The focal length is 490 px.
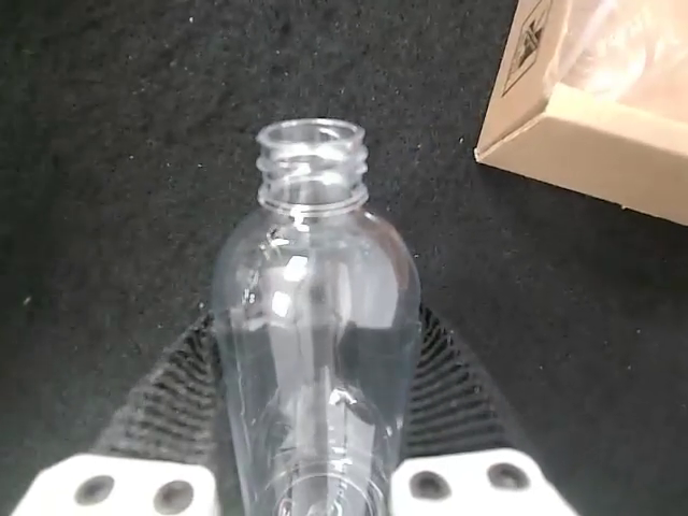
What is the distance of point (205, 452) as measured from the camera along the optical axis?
89 mm

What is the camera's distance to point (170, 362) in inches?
3.95

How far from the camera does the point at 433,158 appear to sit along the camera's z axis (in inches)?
5.98

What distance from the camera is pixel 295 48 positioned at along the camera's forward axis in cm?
15.3

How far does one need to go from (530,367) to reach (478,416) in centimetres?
7.0

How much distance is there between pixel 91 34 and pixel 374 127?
93mm

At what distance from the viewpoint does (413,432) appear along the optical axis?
8.8cm

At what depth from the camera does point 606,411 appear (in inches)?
6.04

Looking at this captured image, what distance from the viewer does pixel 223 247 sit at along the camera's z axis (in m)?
0.152

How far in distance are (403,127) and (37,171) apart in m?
0.115

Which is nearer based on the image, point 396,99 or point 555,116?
point 555,116

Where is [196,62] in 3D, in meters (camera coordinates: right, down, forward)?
(-0.044, -0.059, 0.152)

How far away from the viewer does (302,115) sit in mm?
154

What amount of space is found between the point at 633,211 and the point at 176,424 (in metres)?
0.148

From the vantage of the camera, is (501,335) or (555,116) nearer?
(555,116)

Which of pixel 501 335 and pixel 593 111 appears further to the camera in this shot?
pixel 501 335

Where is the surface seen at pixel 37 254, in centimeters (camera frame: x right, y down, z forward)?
(-9.4, 0.0, 15.3)
